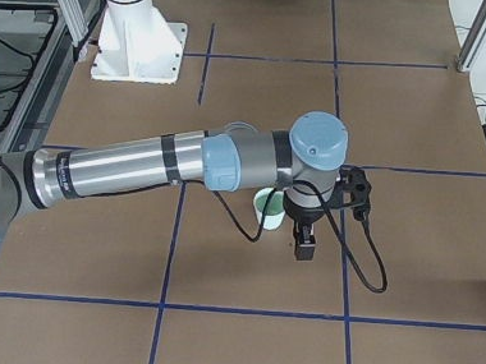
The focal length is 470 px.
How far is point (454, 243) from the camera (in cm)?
111.2
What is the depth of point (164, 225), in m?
1.135
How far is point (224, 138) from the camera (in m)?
0.635
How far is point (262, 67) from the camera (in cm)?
145.1
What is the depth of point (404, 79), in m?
1.422
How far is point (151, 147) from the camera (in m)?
0.737
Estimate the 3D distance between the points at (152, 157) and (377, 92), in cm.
87.7
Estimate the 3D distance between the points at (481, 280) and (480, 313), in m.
0.079
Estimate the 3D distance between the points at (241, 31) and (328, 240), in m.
0.795
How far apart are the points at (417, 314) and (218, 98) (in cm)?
77.8
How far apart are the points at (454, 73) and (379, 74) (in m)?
0.225
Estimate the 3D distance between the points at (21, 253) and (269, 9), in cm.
109.5
